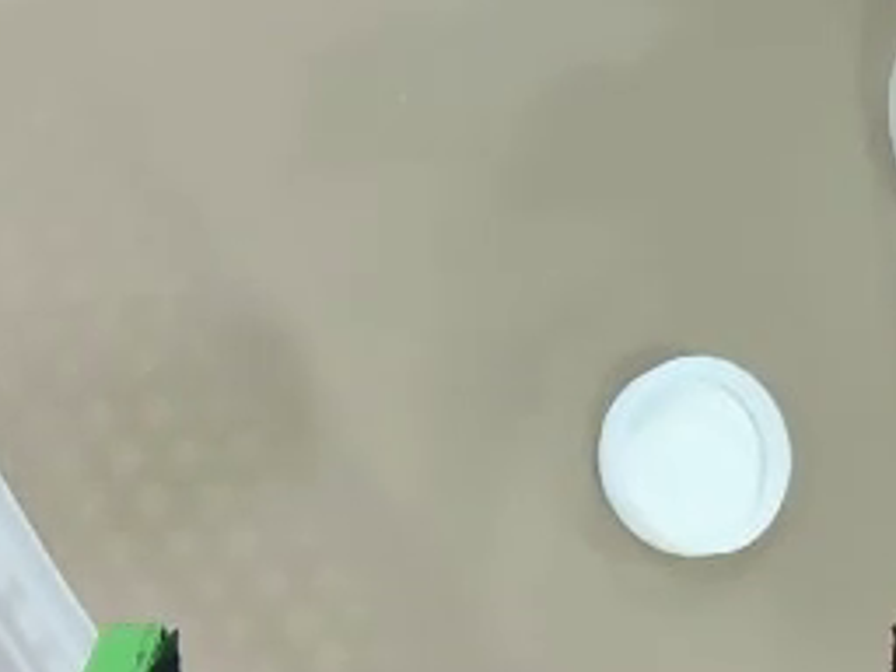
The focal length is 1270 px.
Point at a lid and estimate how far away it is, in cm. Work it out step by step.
Location: (694, 456)
Opposite edges: (694, 358), (694, 558)
Size in the image = 558 - 358 = 200 px
Real size ≈ 5.4 cm
Depth = focal length · real size / size in the image = 1270 · 5.4 / 200 = 34.3 cm
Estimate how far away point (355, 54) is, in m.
0.335
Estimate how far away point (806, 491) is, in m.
0.355
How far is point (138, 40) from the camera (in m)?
0.312
